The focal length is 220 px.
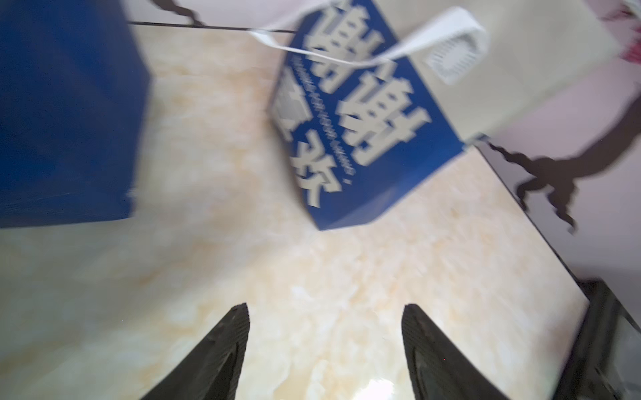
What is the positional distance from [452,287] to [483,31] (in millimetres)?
315

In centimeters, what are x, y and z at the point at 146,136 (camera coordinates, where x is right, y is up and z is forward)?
(-20.4, 6.1, 26.0)

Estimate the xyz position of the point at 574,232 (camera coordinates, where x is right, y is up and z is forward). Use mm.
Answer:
(567, -85, 504)

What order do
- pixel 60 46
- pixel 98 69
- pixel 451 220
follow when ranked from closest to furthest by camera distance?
pixel 60 46 → pixel 98 69 → pixel 451 220

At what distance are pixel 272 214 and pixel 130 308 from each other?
15.2 centimetres

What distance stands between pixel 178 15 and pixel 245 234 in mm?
371

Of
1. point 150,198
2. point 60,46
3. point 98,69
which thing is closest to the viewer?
point 60,46

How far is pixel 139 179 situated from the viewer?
23.9cm

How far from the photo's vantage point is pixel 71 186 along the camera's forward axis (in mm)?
154

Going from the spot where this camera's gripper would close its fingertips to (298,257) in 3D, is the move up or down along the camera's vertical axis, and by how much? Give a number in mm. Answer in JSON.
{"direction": "down", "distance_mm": 22}

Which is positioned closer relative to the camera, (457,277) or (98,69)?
(98,69)

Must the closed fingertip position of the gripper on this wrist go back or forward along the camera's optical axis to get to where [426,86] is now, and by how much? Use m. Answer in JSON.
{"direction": "forward", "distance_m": 0.068}

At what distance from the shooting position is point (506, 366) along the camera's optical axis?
312 mm

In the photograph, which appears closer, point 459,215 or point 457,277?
point 457,277

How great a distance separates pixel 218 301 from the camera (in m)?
0.222

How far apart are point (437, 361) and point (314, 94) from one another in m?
0.219

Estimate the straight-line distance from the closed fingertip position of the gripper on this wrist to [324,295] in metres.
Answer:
0.178

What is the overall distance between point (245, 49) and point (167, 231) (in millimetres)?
305

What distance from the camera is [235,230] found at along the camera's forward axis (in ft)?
0.835

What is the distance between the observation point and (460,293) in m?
0.335

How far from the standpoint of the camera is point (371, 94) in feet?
0.622

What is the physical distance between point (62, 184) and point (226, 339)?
0.167 m

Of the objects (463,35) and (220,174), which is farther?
(220,174)

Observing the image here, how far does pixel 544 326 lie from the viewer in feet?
1.211

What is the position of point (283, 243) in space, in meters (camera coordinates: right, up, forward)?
(-0.047, -0.057, 0.269)

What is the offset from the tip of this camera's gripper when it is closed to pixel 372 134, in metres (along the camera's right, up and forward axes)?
(0.042, 0.097, 0.098)

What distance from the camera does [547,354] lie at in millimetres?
347
